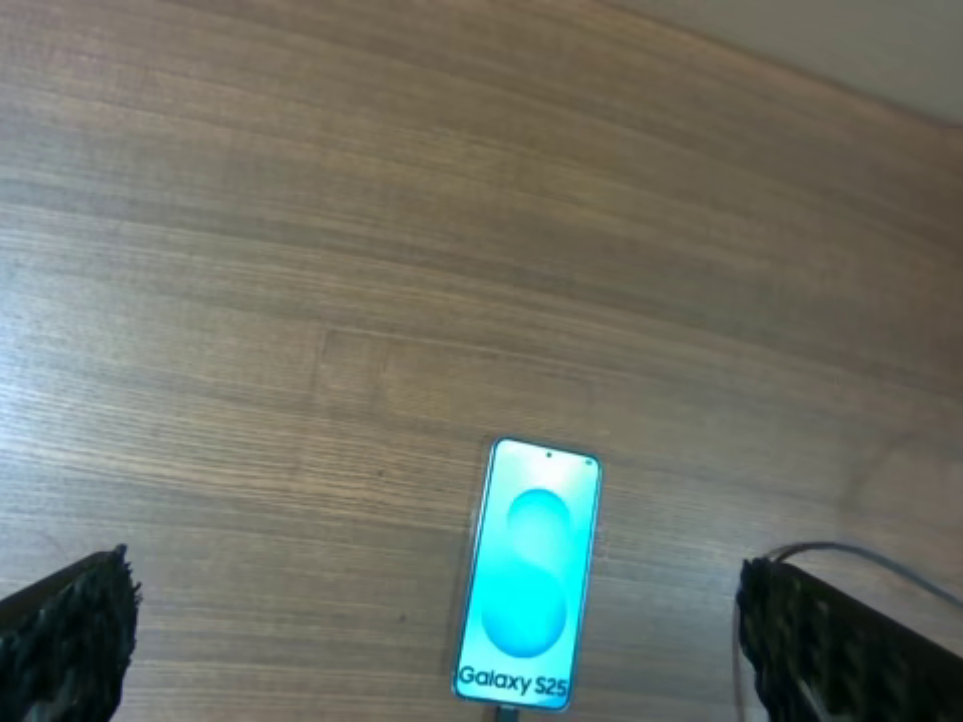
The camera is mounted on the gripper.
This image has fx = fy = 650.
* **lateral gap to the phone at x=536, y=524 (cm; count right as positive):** +5.0
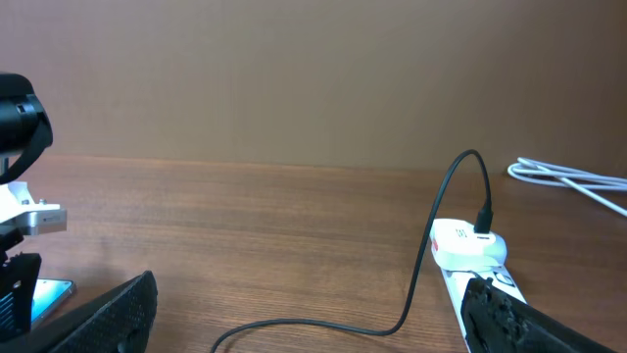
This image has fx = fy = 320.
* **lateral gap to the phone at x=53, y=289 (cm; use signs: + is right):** -27.2
